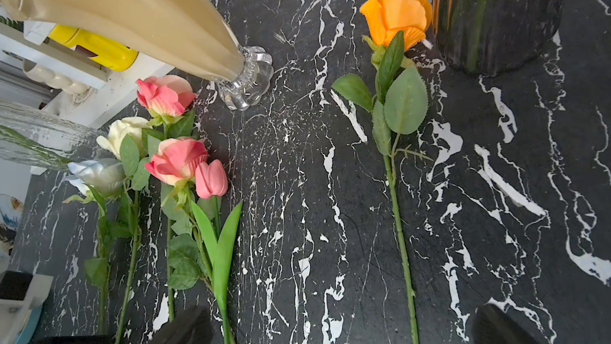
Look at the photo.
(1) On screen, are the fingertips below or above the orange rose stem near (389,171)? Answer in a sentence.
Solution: In the image, the fingertips are below the orange rose stem near (389,171).
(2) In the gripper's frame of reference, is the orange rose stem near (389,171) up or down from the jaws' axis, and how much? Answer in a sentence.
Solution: The TCP, moving up or down in the end effector's frame to center on the orange rose stem near (389,171), needs to go 5.1 cm down.
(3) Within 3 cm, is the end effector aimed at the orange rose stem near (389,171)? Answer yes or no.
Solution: No
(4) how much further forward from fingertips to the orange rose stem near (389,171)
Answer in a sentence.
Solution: The along-axis distance from the fingertips to the orange rose stem near (389,171) works out to 18.4 cm.
